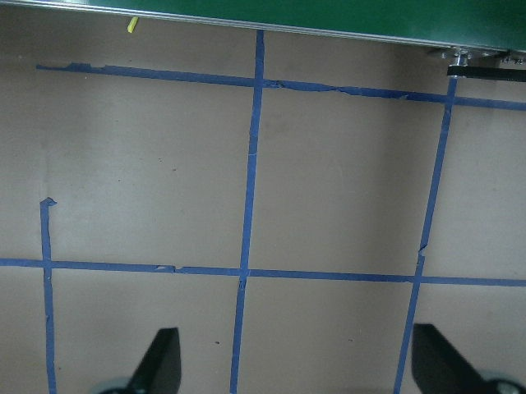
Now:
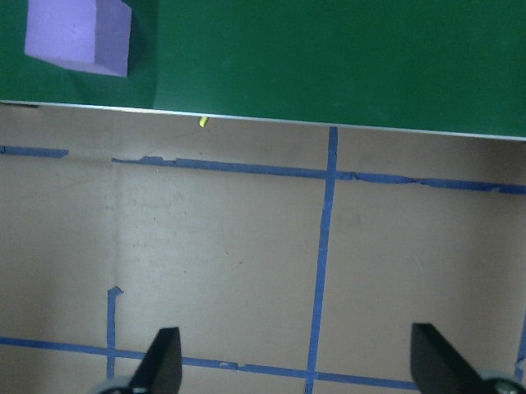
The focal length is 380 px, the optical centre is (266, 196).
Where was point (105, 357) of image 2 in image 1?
[41, 269]
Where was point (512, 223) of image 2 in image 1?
[417, 128]
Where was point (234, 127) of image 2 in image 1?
[163, 33]
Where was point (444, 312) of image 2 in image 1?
[360, 209]
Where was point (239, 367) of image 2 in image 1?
[176, 269]
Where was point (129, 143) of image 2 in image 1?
[53, 48]
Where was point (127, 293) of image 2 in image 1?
[61, 204]
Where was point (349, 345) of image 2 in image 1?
[278, 244]
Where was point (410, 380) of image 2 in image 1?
[331, 272]
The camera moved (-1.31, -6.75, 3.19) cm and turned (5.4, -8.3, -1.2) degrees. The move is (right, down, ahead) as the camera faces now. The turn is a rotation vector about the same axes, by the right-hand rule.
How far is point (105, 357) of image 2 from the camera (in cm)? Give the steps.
Same point in image 1: (41, 269)
Lens distortion: small
With the camera's turn undone = (41, 269) rotated by (-5.4, 8.3, 1.2) degrees = (104, 296)
Disparity in y = 296 − 357 = -61 px
Pixels from centre = 296 − 196 = 100 px
Depth = (focal length × move down − pixels from centre × move ahead) ÷ disparity = (380 × (-6.75) − 100 × 3.19) ÷ (-61) = (-2565 − 319) ÷ (-61) = -2884 ÷ (-61) = 47.3 cm
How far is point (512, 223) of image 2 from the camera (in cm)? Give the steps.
Same point in image 1: (417, 128)
Lens distortion: small
With the camera's turn undone = (417, 128) rotated by (-5.4, 8.3, 1.2) degrees = (484, 165)
Disparity in y = 165 − 223 = -58 px
Pixels from centre = 165 − 196 = -31 px
Depth = (focal length × move down − pixels from centre × move ahead) ÷ disparity = (380 × (-6.75) − (-31) × 3.19) ÷ (-58) = (-2565 − (-98.89)) ÷ (-58) = -2466.11 ÷ (-58) = 42.5 cm
